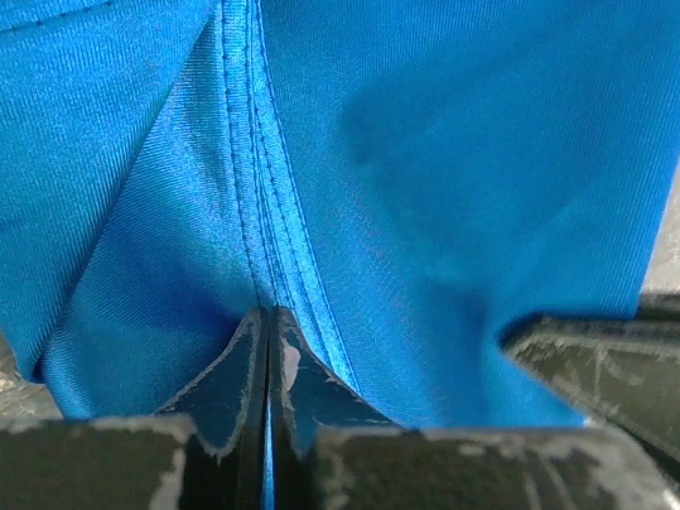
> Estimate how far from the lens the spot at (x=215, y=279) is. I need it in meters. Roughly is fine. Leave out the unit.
0.13
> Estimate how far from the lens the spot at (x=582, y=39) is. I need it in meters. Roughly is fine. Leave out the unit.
0.14
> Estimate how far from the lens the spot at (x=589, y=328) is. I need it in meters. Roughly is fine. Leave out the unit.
0.13
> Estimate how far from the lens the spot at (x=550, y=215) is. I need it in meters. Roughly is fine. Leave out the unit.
0.14
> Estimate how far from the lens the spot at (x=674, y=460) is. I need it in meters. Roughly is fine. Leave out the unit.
0.13
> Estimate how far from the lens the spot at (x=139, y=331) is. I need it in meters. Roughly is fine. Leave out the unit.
0.12
